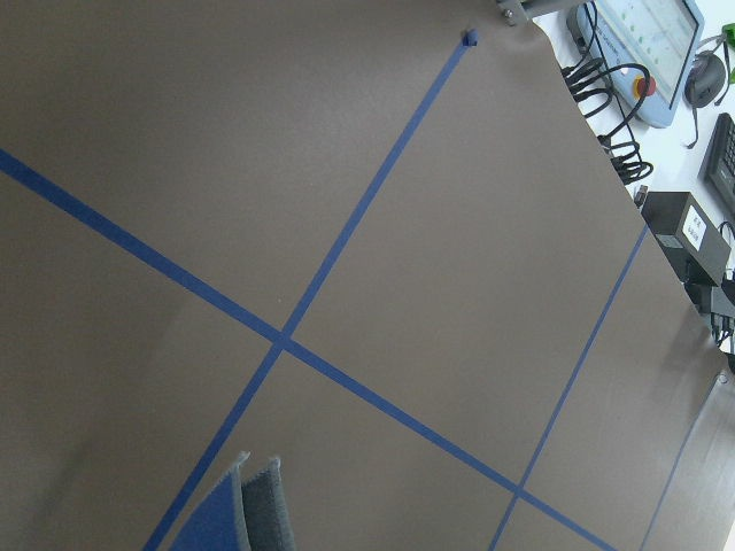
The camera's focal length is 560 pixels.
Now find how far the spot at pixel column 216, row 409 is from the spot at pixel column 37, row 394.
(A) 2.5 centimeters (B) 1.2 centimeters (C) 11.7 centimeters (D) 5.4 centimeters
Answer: (C)
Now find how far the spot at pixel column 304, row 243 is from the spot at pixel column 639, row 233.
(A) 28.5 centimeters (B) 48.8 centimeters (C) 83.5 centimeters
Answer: (B)
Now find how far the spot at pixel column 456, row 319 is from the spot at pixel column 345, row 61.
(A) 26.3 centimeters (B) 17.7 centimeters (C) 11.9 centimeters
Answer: (A)
